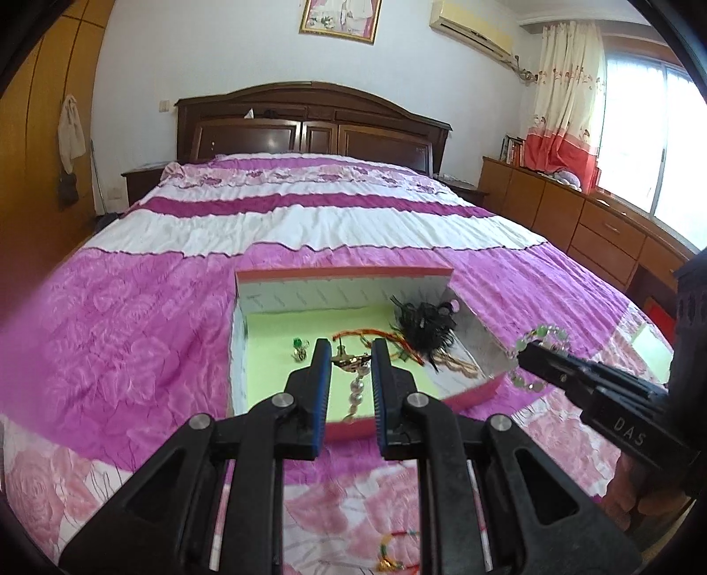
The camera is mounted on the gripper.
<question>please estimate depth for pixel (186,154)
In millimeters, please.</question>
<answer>roughly 1497 millimeters</answer>
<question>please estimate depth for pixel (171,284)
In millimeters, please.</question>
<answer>roughly 359 millimeters</answer>
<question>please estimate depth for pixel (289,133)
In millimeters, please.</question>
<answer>roughly 1574 millimeters</answer>
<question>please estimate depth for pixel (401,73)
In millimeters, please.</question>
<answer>roughly 1572 millimeters</answer>
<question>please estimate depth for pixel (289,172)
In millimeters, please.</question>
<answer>roughly 1219 millimeters</answer>
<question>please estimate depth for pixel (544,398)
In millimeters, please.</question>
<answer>roughly 254 millimeters</answer>
